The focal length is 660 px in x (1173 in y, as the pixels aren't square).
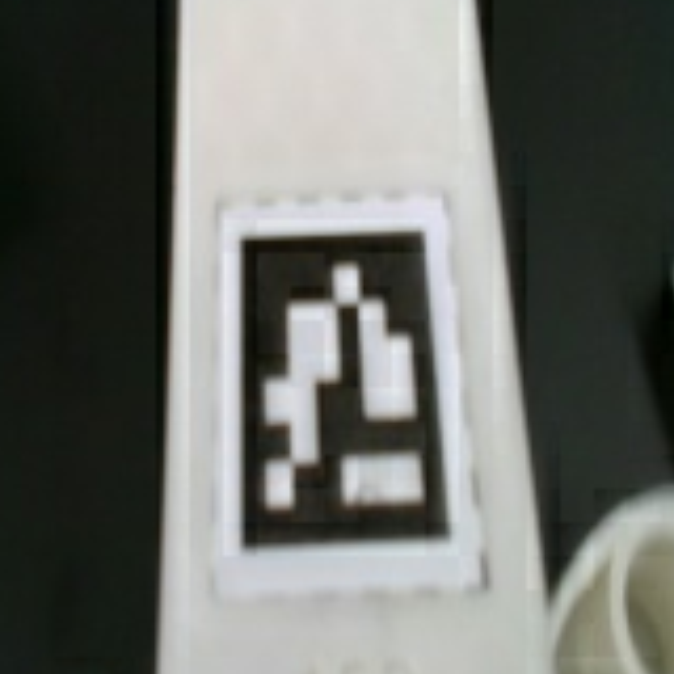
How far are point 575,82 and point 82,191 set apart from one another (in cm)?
17.0

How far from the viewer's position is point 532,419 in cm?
20.4

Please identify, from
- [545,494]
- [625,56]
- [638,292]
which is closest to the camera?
[545,494]

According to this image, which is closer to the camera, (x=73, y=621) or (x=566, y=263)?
(x=73, y=621)

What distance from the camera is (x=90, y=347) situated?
0.195 m

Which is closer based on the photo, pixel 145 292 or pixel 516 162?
pixel 145 292

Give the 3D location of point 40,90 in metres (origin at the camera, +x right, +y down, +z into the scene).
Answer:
(-0.099, -0.046, 0.219)

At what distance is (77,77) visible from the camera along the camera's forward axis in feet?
0.728

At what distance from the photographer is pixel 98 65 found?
0.224 metres

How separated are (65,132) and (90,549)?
0.082m

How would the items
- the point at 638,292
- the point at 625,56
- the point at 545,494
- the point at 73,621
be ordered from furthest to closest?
the point at 625,56, the point at 638,292, the point at 545,494, the point at 73,621

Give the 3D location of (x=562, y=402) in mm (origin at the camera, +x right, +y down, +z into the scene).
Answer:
(68, 11, 207)

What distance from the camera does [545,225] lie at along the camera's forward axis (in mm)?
225

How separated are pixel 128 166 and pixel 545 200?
13.8 centimetres

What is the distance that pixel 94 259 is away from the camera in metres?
0.203

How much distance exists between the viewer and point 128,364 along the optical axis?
195 millimetres

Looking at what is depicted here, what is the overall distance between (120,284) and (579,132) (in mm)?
157

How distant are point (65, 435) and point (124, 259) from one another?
0.037 metres

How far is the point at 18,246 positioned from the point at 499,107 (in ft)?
0.528

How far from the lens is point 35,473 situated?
0.599 ft

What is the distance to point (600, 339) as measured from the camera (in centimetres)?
21.4

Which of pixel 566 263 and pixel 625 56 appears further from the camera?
pixel 625 56

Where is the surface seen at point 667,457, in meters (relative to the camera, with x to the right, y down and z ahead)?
(0.098, 0.020, 0.205)
